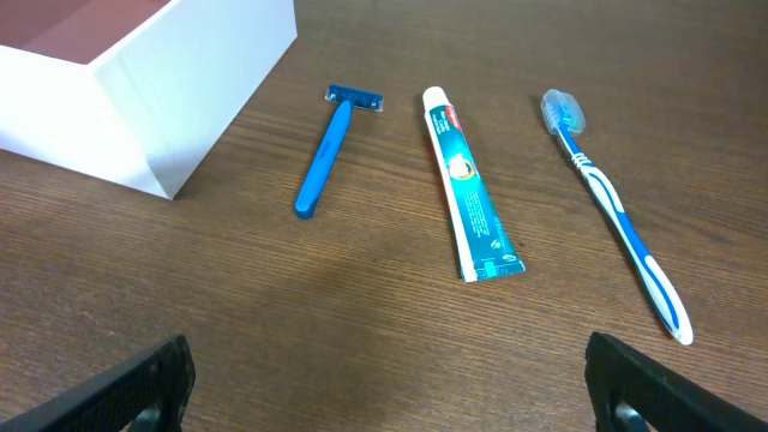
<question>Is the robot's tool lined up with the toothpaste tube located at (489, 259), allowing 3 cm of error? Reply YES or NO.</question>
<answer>NO</answer>
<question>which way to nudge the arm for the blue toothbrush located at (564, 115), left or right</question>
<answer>right</answer>
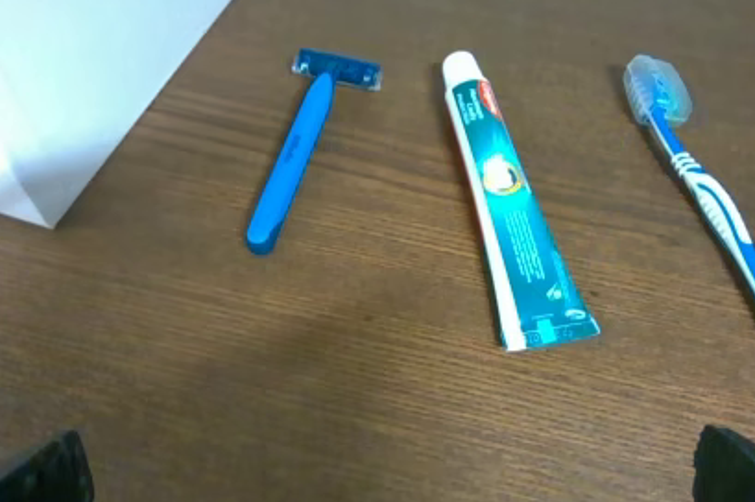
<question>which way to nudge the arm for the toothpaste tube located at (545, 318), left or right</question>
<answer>right</answer>
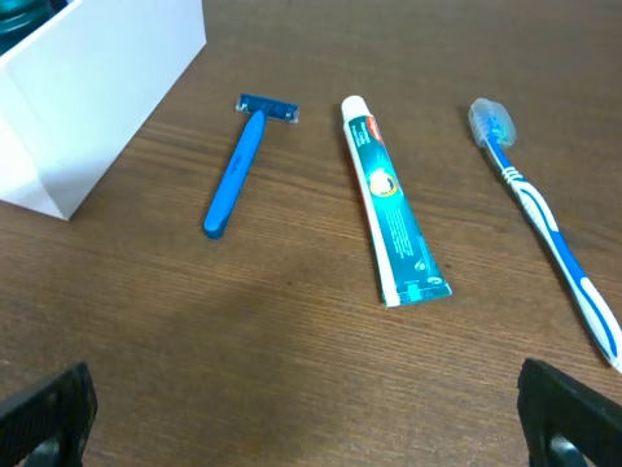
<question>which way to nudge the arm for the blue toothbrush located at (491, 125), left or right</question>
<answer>right</answer>
